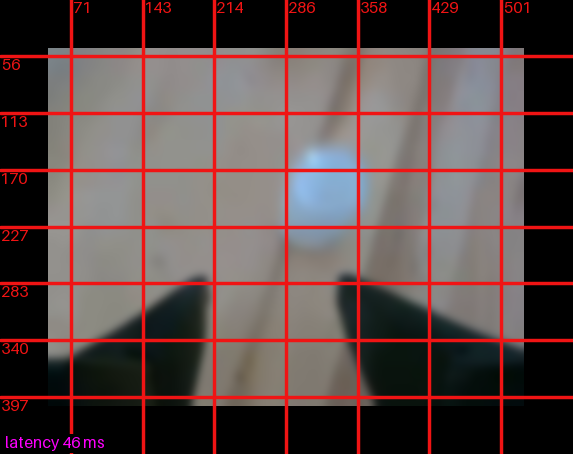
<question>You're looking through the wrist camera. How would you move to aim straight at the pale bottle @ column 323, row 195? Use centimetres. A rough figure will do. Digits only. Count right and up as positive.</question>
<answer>4, 1</answer>
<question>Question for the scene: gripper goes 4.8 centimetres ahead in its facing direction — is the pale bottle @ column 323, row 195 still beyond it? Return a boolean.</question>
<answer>True</answer>
